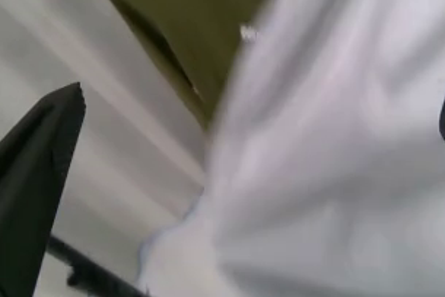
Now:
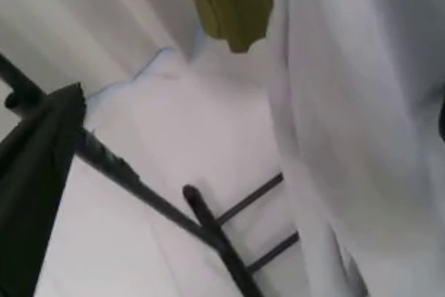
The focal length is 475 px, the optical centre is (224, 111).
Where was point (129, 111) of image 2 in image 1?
[182, 253]
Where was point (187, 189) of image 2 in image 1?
out of view
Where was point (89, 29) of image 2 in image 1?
[135, 182]
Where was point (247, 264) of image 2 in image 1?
out of view
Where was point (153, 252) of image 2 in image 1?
out of view
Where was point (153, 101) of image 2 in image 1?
[204, 240]
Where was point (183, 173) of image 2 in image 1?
out of view
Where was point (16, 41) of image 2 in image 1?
[71, 204]
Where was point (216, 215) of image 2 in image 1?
out of view
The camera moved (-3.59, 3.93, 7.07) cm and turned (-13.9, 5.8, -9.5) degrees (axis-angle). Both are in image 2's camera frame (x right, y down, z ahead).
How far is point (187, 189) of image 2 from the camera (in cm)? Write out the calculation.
In image 1: out of view, so can't triangulate
Estimated depth ≈ 123.9 cm
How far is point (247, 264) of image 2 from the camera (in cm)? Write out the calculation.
In image 1: out of view, so can't triangulate
Estimated depth ≈ 111.7 cm
